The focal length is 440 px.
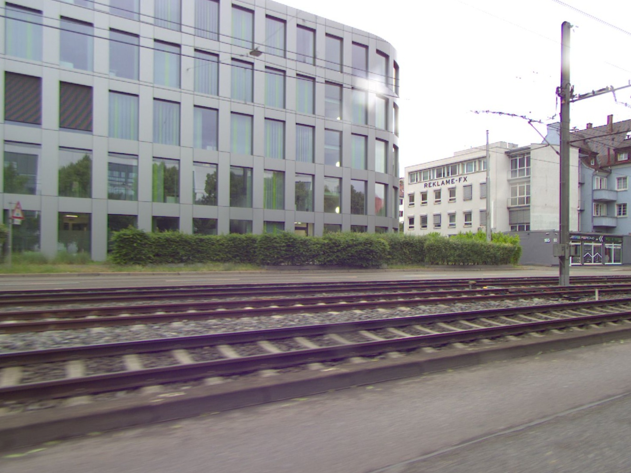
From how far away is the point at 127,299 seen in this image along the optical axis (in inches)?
392

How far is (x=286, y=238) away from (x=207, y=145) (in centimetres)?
987

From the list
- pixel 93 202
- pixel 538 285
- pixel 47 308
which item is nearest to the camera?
pixel 47 308

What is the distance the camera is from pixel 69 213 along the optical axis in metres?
24.4

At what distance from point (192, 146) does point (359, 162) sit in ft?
44.5

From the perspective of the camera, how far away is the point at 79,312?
8.46 m

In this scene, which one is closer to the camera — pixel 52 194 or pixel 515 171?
pixel 52 194

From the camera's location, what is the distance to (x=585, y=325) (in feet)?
27.3

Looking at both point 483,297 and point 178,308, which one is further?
point 483,297

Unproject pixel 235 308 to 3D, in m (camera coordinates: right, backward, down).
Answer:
(-1.58, -8.54, 1.36)

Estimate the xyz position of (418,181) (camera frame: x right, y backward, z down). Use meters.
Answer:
(13.99, -59.85, -7.18)

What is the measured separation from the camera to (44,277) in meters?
15.6

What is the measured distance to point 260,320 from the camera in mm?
7940

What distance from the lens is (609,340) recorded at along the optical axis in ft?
23.0

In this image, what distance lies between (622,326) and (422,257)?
22848mm

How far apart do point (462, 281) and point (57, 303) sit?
13486 millimetres

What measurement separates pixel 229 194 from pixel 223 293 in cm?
2318

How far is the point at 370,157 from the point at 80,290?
89.7 feet

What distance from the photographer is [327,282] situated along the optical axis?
1562cm

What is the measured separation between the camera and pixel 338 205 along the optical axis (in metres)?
34.1

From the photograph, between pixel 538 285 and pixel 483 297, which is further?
pixel 538 285

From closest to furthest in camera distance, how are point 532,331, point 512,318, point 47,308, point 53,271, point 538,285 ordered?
point 532,331, point 47,308, point 512,318, point 538,285, point 53,271

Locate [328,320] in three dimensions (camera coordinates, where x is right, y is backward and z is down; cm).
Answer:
(23, -817, 152)
